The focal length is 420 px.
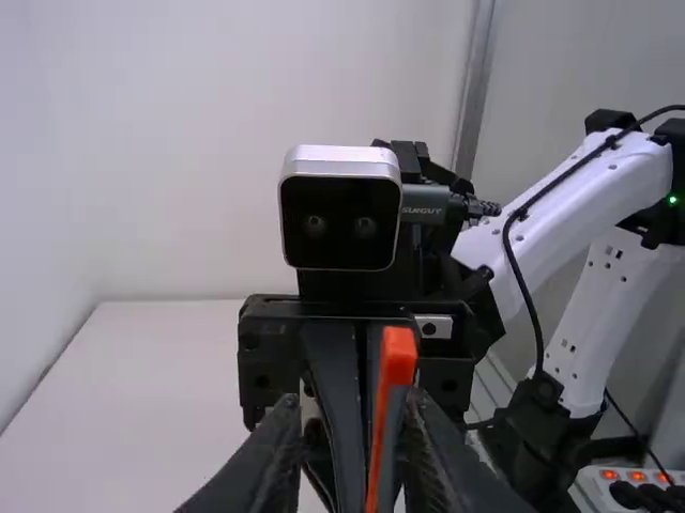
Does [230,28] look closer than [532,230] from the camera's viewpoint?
No

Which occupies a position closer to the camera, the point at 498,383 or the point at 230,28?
the point at 498,383

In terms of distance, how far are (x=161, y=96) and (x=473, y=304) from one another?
748mm

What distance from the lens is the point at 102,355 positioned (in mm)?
763

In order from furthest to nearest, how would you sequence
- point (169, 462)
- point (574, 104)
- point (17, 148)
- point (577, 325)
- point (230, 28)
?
1. point (574, 104)
2. point (230, 28)
3. point (17, 148)
4. point (169, 462)
5. point (577, 325)

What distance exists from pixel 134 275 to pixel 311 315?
89.4 cm

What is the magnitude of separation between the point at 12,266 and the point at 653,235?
857 millimetres

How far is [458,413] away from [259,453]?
0.141 meters

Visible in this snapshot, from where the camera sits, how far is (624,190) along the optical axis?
324 millimetres

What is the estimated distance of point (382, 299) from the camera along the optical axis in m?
0.192

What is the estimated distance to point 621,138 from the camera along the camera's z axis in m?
0.336

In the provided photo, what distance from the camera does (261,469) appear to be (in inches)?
2.45

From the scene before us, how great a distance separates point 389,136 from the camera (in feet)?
2.895

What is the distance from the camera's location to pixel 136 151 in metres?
0.818

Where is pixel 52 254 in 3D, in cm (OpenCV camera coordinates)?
(-55.7, -1.1, 77.1)

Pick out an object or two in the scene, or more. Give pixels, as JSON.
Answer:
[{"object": "small light", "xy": [672, 199]}]

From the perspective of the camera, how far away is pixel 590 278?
41.0 centimetres

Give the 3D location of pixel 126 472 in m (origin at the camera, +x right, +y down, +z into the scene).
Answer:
(-0.299, 0.282, 0.549)
